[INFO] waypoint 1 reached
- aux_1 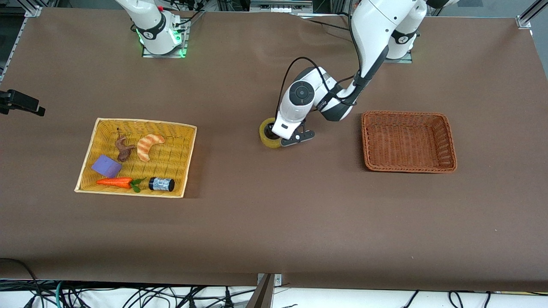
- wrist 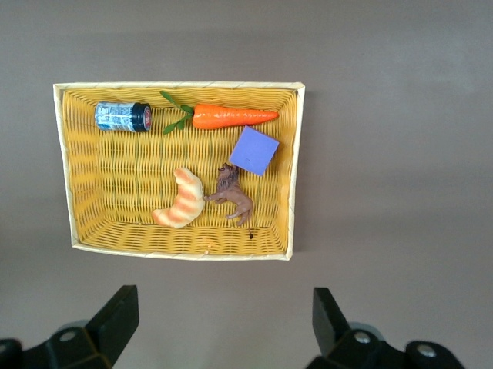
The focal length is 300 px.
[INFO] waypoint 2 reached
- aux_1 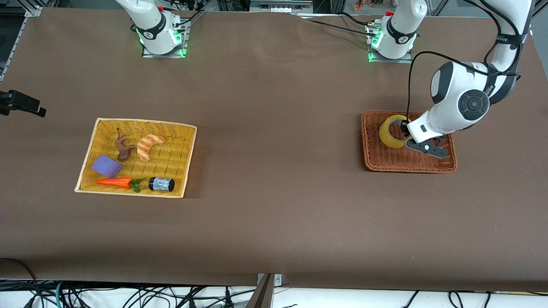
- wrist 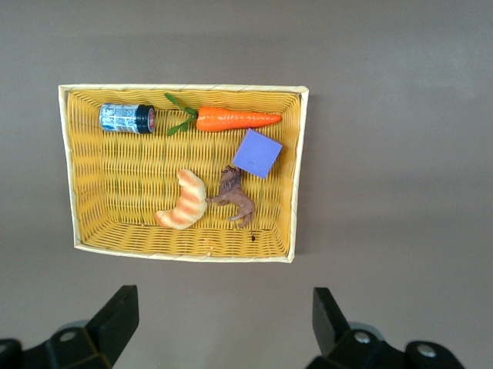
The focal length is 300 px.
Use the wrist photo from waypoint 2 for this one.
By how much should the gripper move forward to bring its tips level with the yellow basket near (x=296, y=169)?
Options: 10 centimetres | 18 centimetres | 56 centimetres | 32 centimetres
32 centimetres
